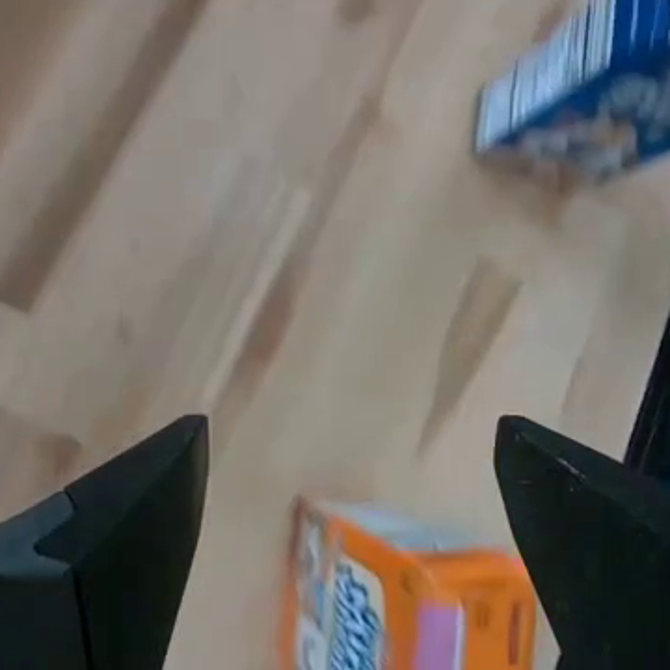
**Can you tell how far the orange box at (x=410, y=598) is from the camera, in cm?**
17.7 centimetres.

**Can you tell how far the blue cereal box at (x=650, y=71) is from the camera, in cm?**
23.0 centimetres.

**Is the blue cereal box at (x=650, y=71) left or right of the robot hand?**
Right.

**What is the lateral distance, with direction, from the gripper tips to the orange box at (x=410, y=598), in cm?**
2.1 centimetres to the right.

